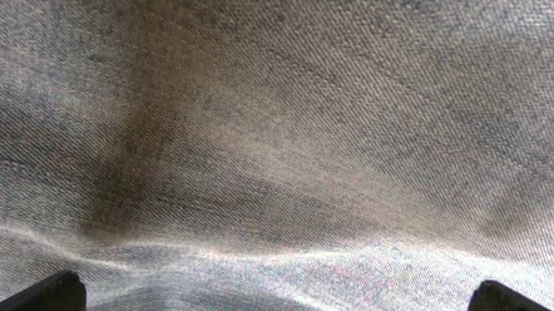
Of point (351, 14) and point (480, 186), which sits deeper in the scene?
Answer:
Point (480, 186), I'd say.
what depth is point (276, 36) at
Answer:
Its depth is about 7 cm.
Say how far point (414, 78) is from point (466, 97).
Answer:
It comes to 1 cm.
